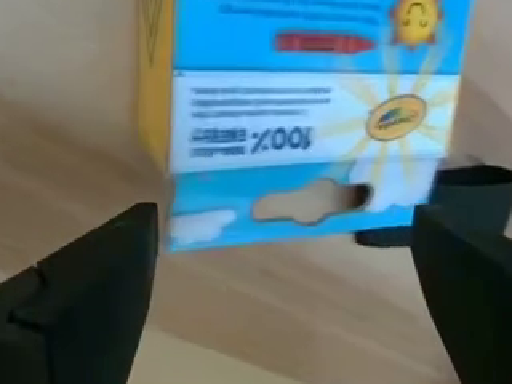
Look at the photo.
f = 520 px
Operator: How far off is the crayon box at [309, 37] from whoever took this picture?
Robot: The distance from the camera to the crayon box at [309, 37] is 9.4 centimetres.
Operator: Aligning with the crayon box at [309, 37]. Lateral correction? Vertical correction?
Robot: The end effector points straight at the crayon box at [309, 37] after shifting 0.3 centimetres right and 3.9 centimetres up.
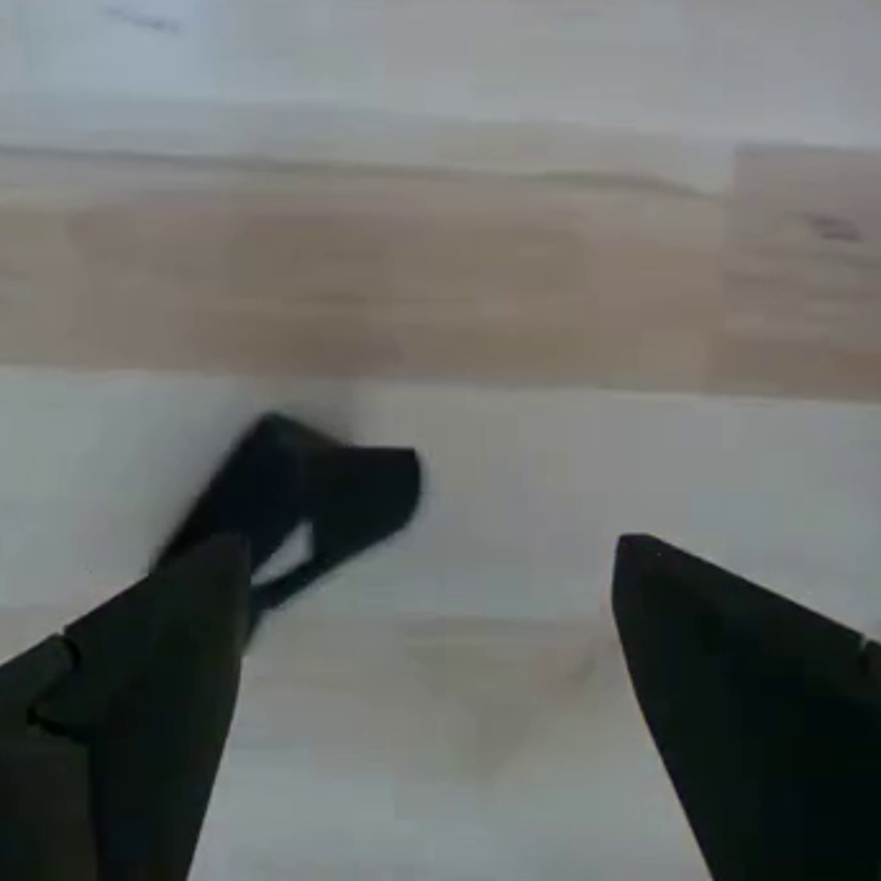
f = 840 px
Operator: How far off is the small black clip from whoever took this picture?
Robot: The distance from the camera to the small black clip is 14.4 centimetres.
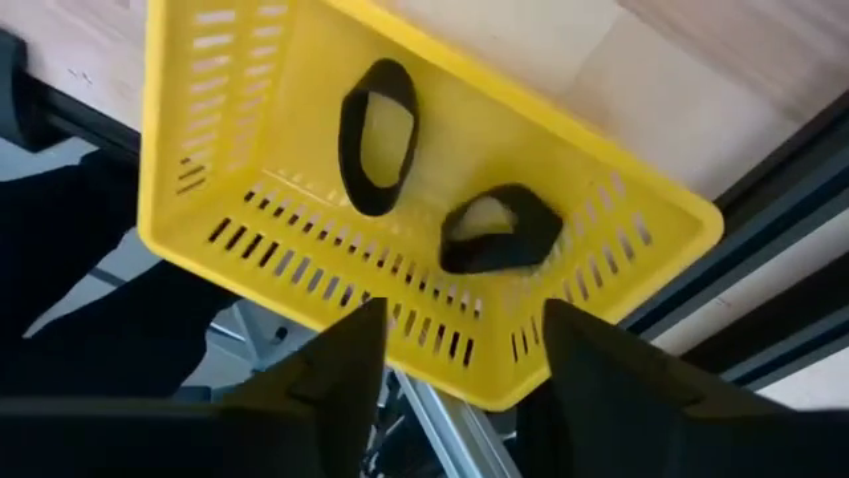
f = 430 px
Operator: How far off is the yellow basket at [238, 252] from whoever took this picture?
Robot: The distance from the camera to the yellow basket is 16.5 centimetres.
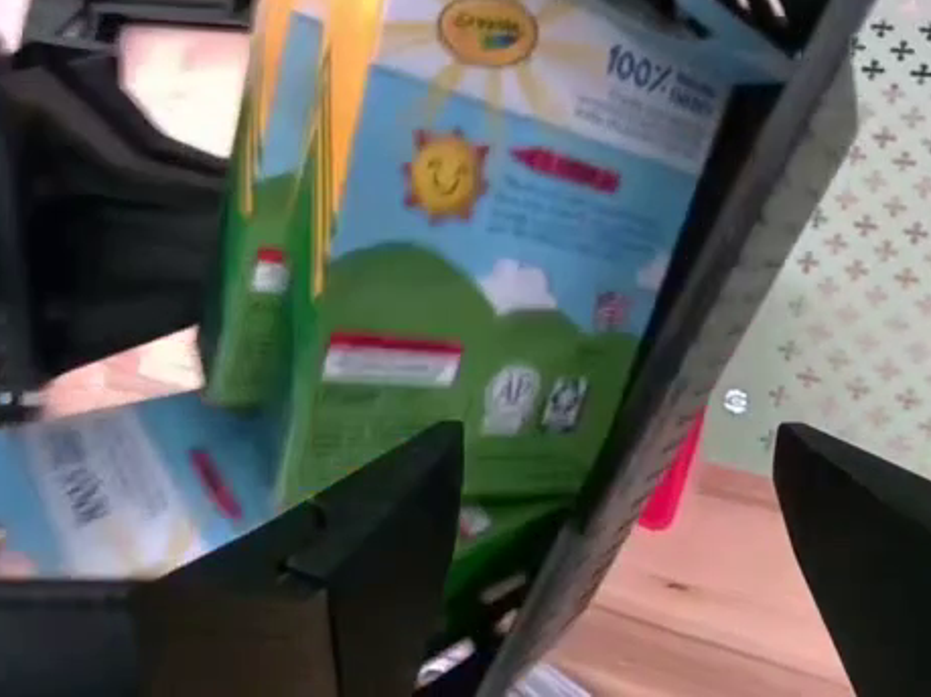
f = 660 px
Operator: How far off is the box at [447, 252] from whoever took this picture?
Robot: The distance from the camera to the box at [447, 252] is 10.7 centimetres.
